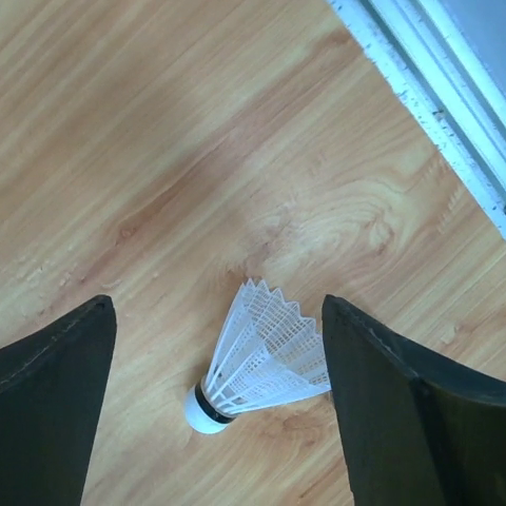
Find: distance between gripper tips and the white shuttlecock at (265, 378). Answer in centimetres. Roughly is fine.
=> 9 cm
